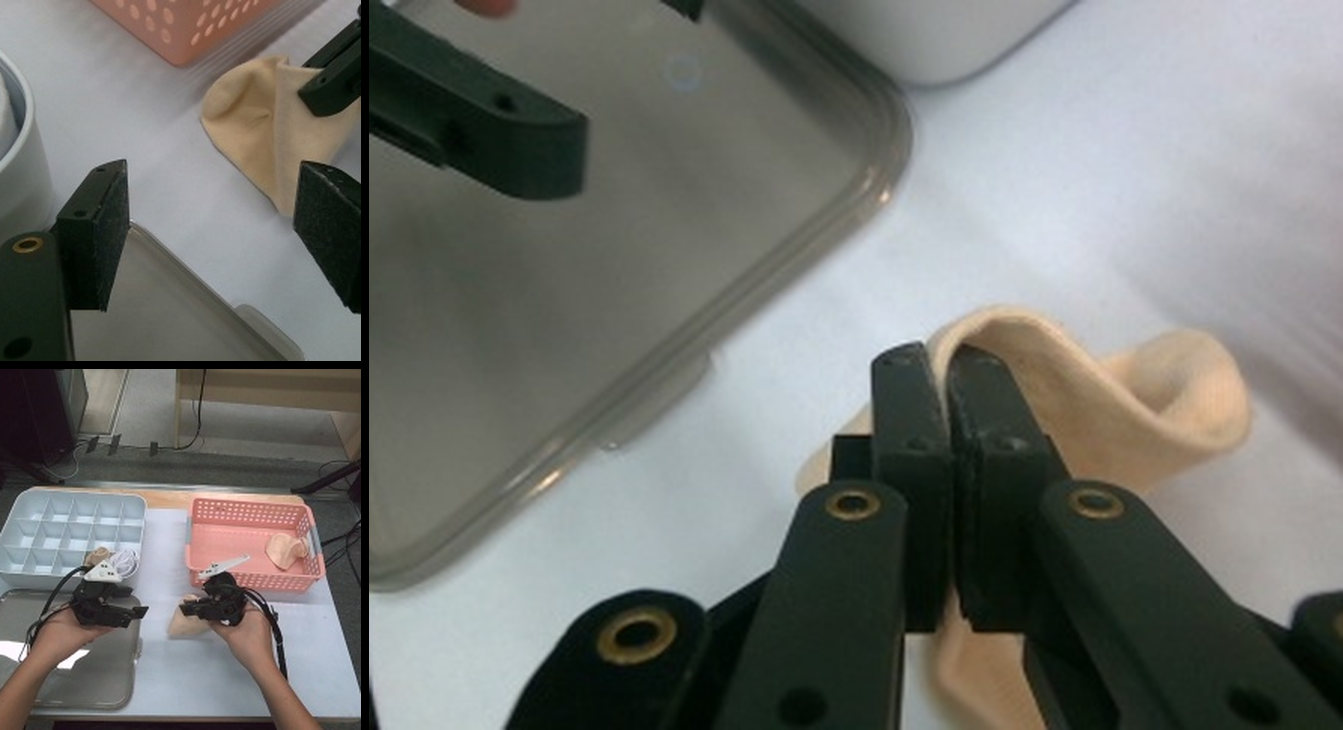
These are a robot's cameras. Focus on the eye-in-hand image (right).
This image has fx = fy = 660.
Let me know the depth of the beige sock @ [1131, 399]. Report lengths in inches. 4.2
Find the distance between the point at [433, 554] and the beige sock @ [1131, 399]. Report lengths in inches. 8.2
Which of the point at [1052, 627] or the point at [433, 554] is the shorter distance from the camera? point at [1052, 627]
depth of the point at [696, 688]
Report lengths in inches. 2.1
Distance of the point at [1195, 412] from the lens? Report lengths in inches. 4.3
